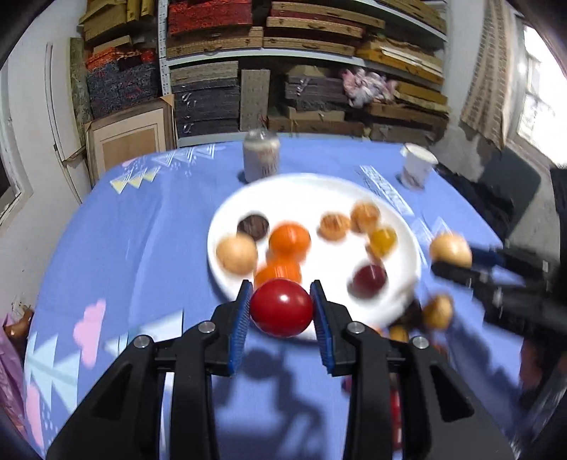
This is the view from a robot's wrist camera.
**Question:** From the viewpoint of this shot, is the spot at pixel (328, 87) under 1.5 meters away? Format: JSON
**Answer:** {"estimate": true}

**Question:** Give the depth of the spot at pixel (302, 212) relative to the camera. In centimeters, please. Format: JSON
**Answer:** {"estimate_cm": 32.1}

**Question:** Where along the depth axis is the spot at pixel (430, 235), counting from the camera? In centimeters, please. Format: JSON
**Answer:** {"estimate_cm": 30.2}

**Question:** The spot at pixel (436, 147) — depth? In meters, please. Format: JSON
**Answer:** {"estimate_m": 1.372}

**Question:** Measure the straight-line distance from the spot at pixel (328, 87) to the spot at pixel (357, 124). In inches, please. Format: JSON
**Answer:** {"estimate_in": 12.4}

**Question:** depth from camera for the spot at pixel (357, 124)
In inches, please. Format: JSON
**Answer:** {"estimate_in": 48.6}

